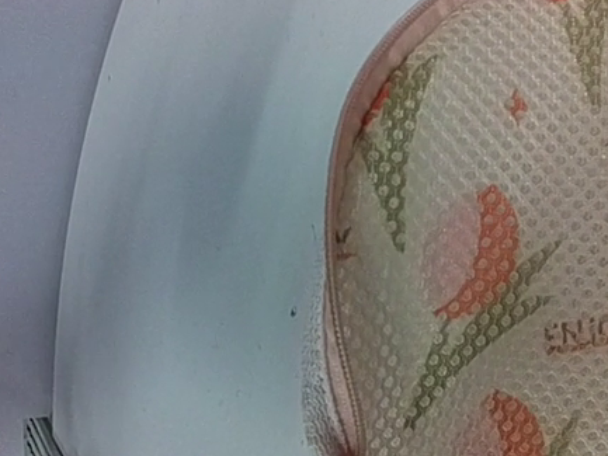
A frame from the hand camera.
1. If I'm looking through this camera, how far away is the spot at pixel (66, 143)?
Relative to the camera, the spot at pixel (66, 143) sits at a depth of 458mm.
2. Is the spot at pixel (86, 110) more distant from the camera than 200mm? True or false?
True
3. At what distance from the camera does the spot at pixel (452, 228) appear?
Relative to the camera, the spot at pixel (452, 228) sits at a depth of 150mm.
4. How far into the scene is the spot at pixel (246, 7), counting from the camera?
From the lens, the spot at pixel (246, 7) is about 278mm away.
